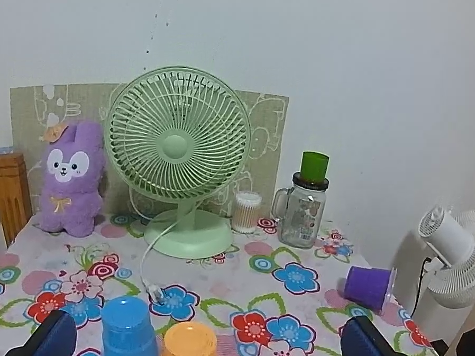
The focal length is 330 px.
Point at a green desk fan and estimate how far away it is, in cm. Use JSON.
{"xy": [177, 126], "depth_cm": 44.4}
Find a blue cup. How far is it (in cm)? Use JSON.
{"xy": [130, 348], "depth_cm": 32.7}
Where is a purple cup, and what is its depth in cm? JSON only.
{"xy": [368, 289], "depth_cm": 46.2}
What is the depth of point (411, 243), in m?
0.870
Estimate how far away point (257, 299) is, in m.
0.497
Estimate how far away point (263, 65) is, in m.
0.613
